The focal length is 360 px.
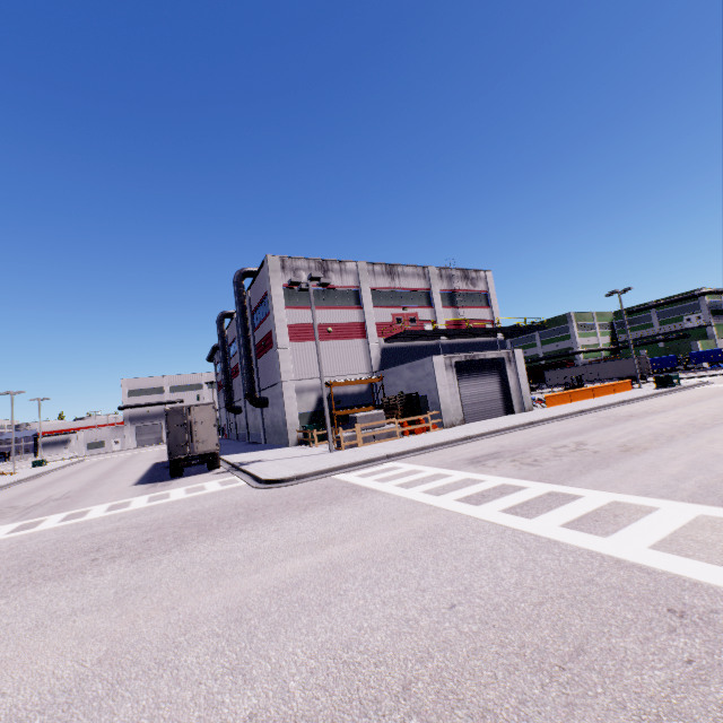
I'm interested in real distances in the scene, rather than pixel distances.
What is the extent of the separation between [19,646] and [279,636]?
392 cm

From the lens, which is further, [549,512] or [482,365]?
[482,365]

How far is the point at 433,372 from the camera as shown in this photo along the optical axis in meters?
24.0

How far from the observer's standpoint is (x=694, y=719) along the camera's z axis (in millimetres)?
2732

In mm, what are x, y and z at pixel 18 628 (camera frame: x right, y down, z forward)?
(-5350, 4169, 5641)

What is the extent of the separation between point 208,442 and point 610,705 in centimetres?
2100

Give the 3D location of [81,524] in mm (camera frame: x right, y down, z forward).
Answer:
(-9456, 5521, 12227)

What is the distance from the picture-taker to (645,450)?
1133 cm

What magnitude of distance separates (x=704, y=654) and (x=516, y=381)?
26.0 m

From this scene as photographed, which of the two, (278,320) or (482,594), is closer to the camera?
(482,594)

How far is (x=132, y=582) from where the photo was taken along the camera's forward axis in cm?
680

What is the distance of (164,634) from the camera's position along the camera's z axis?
16.1 feet

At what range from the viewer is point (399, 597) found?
16.4ft

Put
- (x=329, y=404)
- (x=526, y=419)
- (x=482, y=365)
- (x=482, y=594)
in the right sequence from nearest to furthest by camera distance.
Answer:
(x=482, y=594) < (x=526, y=419) < (x=482, y=365) < (x=329, y=404)

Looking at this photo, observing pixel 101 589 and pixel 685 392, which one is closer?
pixel 101 589

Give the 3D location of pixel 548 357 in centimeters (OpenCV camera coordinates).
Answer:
(4063, -86, 7856)

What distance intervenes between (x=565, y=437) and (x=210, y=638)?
15327 millimetres

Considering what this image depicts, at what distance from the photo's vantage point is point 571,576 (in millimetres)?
4883

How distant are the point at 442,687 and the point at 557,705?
962 mm

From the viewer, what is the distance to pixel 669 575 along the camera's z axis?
15.1ft

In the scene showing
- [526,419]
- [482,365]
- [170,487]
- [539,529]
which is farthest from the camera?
[482,365]

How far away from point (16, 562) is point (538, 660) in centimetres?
1201

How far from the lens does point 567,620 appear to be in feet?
13.2
